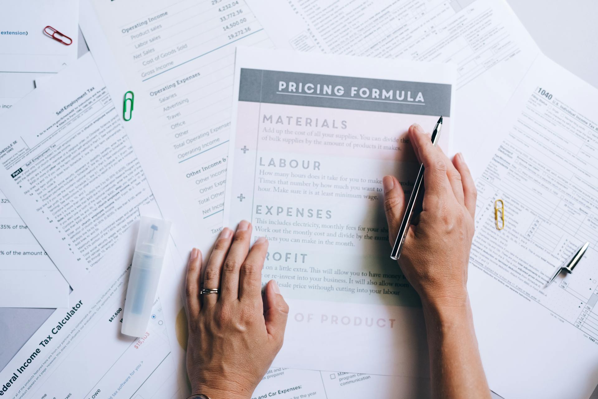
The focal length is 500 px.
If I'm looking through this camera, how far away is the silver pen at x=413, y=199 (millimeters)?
465 millimeters.

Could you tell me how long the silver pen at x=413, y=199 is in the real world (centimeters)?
13.8 centimeters.

